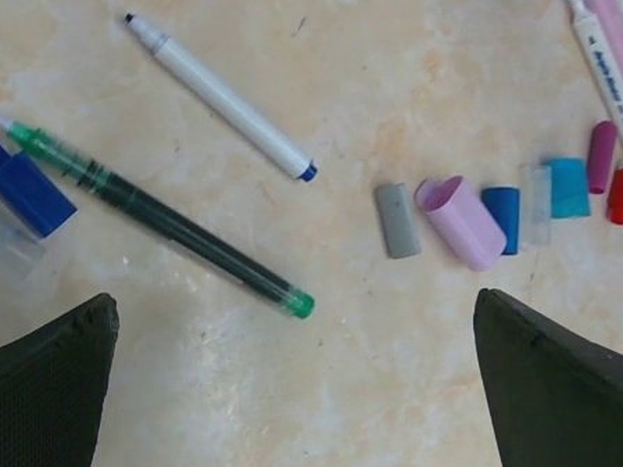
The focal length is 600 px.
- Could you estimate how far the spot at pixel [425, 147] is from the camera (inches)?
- 10.7 in
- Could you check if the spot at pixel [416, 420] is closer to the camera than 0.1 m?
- no
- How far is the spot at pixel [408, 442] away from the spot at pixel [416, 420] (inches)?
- 0.4 in
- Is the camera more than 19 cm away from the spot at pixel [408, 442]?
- yes
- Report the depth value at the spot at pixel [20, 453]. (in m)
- 0.094 m
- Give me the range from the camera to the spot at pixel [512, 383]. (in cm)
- 12.4 cm
